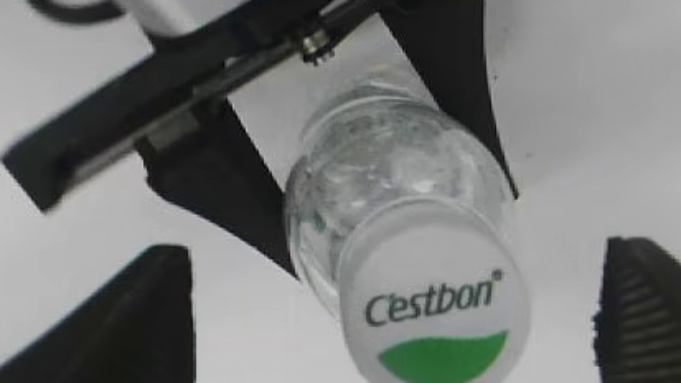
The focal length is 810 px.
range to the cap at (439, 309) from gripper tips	1.3 cm
